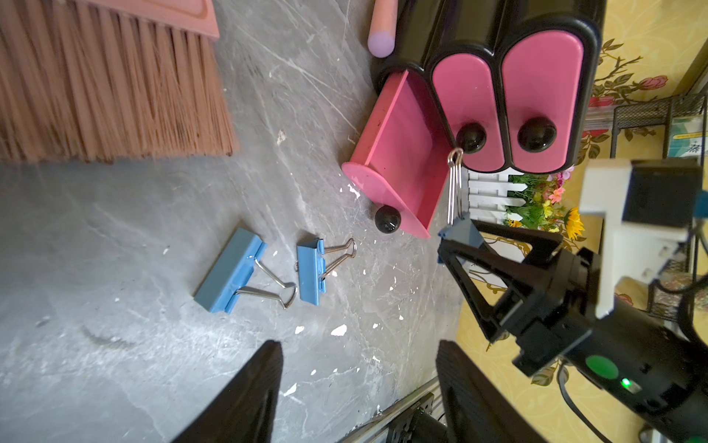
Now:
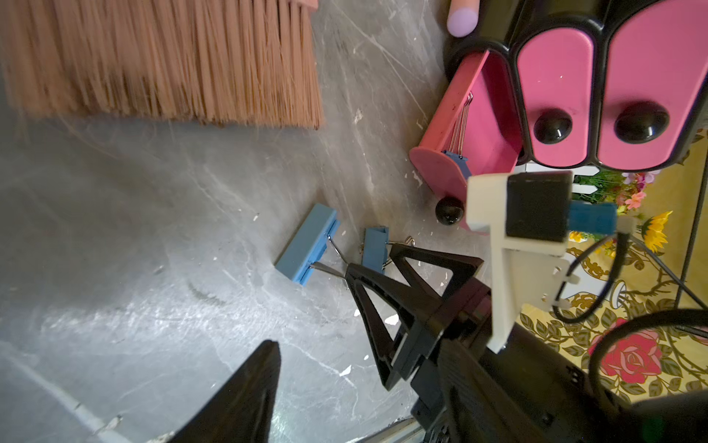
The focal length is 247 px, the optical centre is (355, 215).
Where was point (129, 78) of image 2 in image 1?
out of view
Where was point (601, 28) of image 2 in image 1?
[492, 55]
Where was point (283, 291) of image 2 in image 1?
[206, 321]
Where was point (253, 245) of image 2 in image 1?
[165, 279]
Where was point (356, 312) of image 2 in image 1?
[297, 330]
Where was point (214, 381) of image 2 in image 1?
[128, 429]
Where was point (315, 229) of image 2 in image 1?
[237, 254]
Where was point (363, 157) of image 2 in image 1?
[290, 177]
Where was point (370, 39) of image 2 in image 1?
[288, 62]
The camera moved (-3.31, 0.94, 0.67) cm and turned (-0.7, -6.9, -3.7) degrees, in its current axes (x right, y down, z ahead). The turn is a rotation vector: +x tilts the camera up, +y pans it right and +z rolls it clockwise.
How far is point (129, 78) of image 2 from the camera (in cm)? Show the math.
Match in image 1: out of view, so can't triangulate
Depth by eye ≈ 9.5 cm
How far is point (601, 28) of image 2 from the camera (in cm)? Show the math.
Match in image 1: (492, 55)
Lens distortion: small, but non-square pixels can throw off triangulation
Depth by eye ≈ 17.4 cm
